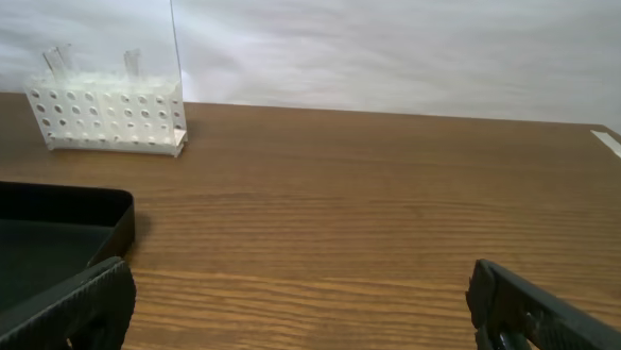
[request] If the white perforated rack at (102, 112) must leave the photo by the nearest side, which way does it travel, left or right?
[reply] left
[request] Swinging the camera right or left would put the white perforated rack at (102, 112) closer to the centre of view. Which is it?
[reply] left
